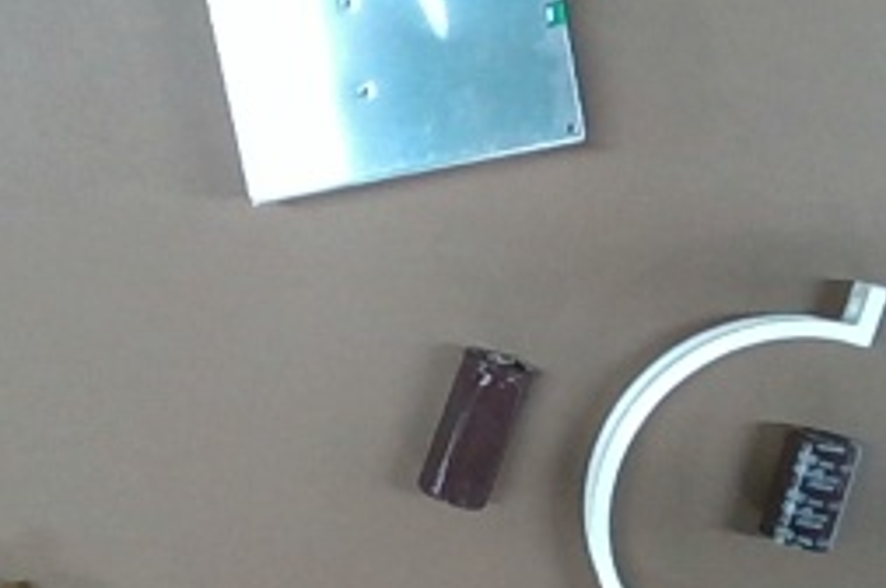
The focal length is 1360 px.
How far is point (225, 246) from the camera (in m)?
0.563
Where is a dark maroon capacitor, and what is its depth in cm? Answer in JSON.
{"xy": [474, 435], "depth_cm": 55.1}
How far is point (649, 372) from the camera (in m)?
0.555
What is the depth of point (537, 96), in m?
0.514
